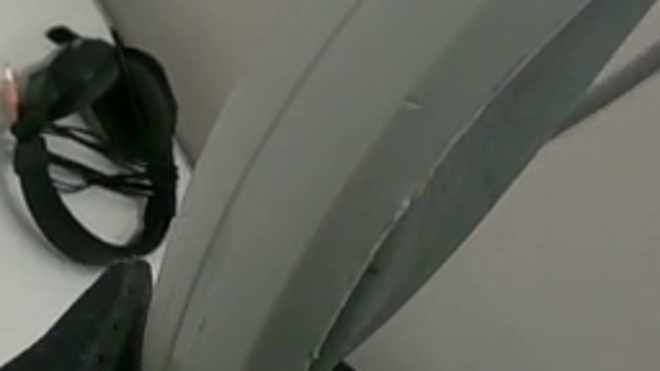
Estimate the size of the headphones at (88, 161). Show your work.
Physical span ≈ 18.3 cm
Edges: (88, 39), (88, 264)
Span in pixels = 264 - 39 = 225 px
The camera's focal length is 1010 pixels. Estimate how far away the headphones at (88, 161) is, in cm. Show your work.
Depth = focal length · physical span / span in pixels = 1010 · 18.3 / 225 = 82.1 cm
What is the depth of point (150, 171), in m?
0.874
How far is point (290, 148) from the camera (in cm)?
8.6
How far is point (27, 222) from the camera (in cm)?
78.1
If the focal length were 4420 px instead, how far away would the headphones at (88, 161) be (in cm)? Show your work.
Depth = focal length · physical span / span in pixels = 4420 · 18.3 / 225 = 359.5 cm
